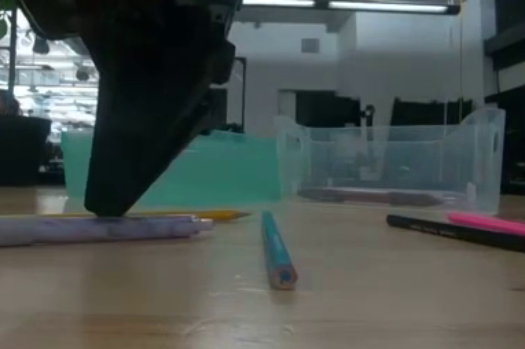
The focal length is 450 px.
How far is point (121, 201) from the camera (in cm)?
21.2
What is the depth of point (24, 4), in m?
0.227
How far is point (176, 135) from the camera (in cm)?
23.0
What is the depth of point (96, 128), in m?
0.193
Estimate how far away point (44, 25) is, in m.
0.244
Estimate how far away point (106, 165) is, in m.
0.192
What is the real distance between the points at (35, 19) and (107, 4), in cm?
4.2
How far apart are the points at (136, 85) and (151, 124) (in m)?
0.020
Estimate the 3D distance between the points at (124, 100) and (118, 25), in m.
0.033
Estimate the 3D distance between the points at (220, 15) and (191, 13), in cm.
2.7
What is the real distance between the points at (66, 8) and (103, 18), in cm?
2.0
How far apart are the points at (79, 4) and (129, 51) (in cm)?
6.1
